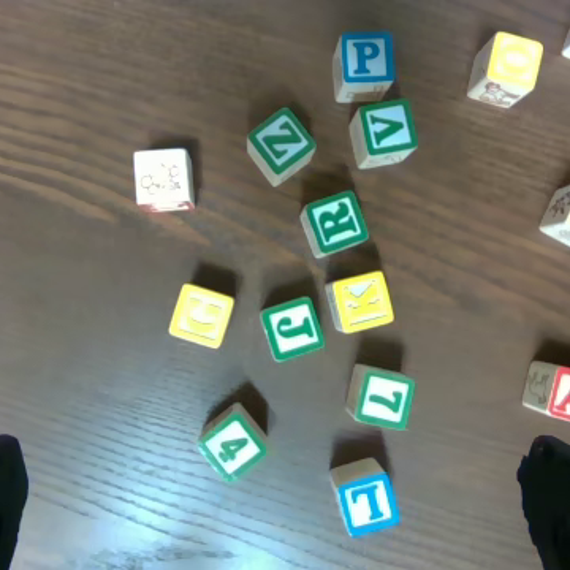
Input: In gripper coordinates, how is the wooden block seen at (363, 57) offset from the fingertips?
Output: Right 54 mm, then up 60 mm, then forward 253 mm
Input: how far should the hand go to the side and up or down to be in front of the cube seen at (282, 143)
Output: Right 8 mm, then up 16 mm
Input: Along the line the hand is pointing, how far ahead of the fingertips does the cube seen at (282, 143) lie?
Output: Approx. 228 mm
